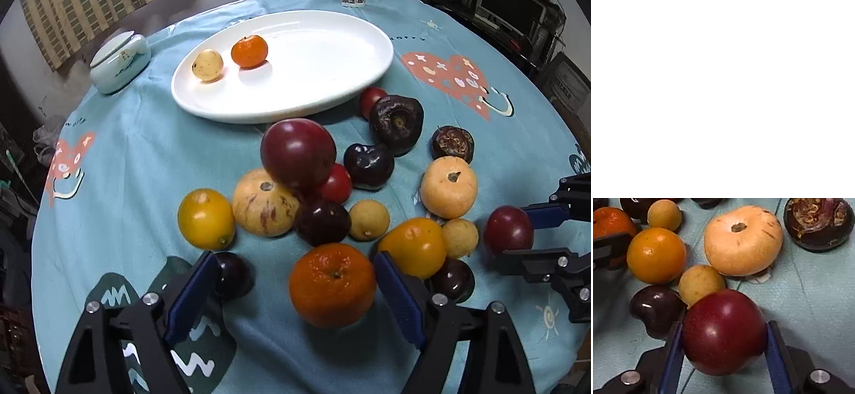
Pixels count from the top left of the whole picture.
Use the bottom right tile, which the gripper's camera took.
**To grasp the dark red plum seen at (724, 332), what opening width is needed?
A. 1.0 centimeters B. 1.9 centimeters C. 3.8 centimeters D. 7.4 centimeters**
C

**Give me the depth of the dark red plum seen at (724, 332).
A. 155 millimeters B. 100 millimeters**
B

